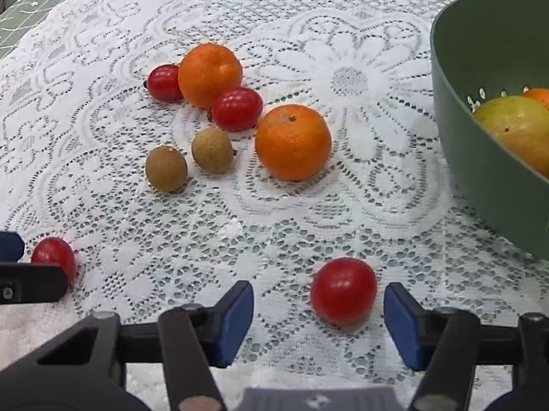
(1) Is the red cherry tomato located at <344, 285> positioned on the right or on the left of the green bowl located at <497, 43>, as seen in the image?
Solution: Left.
(2) if the fingers only open to 5.6 cm, is the red cherry tomato located at <344, 285> too wide for them? True or false?
Solution: False.
(3) Compared to the red cherry tomato located at <344, 285>, which way vertically is the green bowl located at <497, 43> in the image, down or up?
Solution: Up.
